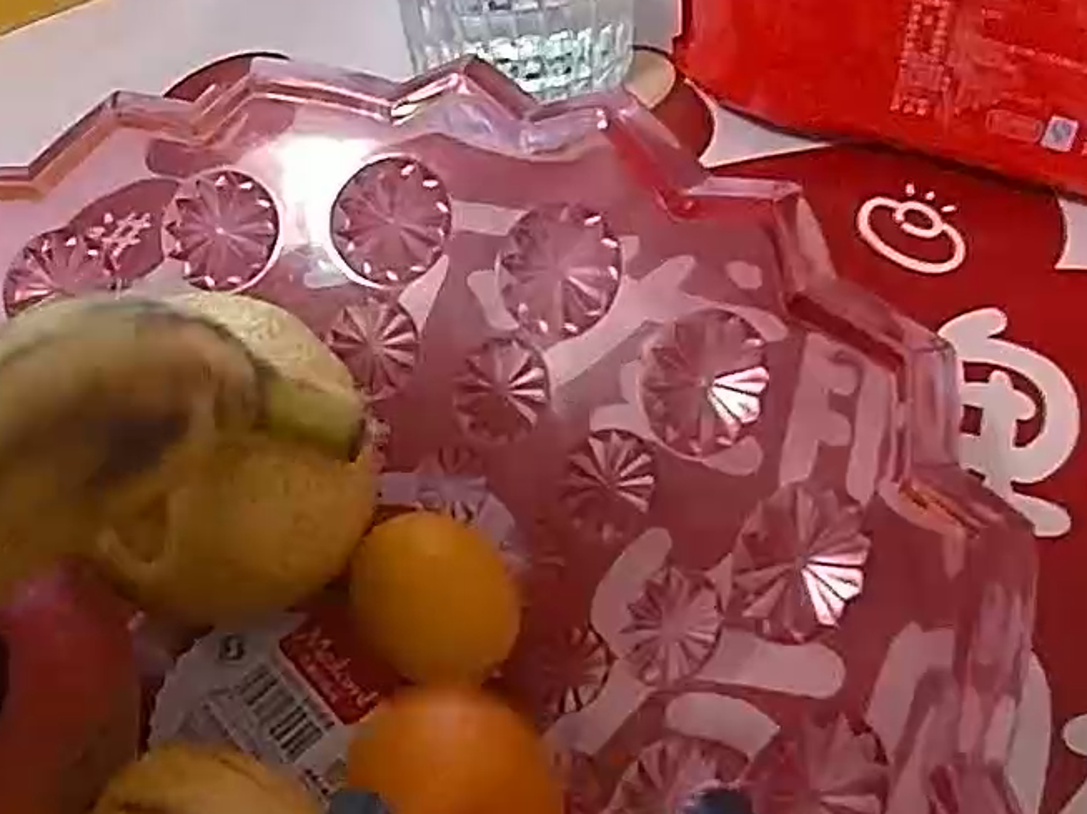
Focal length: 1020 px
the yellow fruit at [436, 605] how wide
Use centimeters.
3.6cm.
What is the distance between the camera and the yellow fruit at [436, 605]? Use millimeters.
193mm.
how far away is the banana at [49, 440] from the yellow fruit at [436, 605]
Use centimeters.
8.0cm.
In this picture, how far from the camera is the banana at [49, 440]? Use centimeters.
14.4cm.
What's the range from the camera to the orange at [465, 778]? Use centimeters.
16.4cm.
